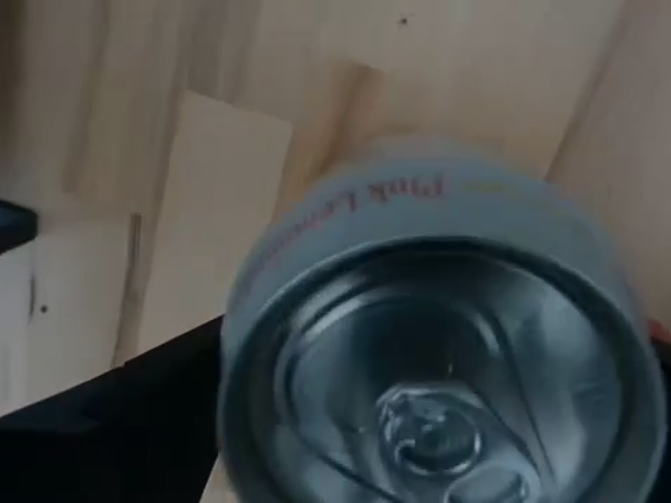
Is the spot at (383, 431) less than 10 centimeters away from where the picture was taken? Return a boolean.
True

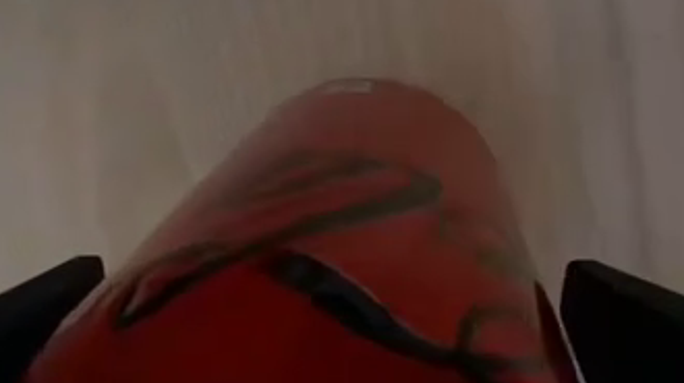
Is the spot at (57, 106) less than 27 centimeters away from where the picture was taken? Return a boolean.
True

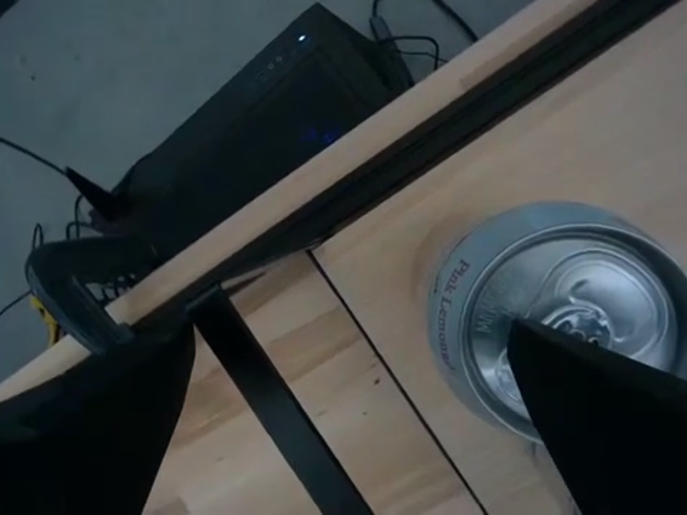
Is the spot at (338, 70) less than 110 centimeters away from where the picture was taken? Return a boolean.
True

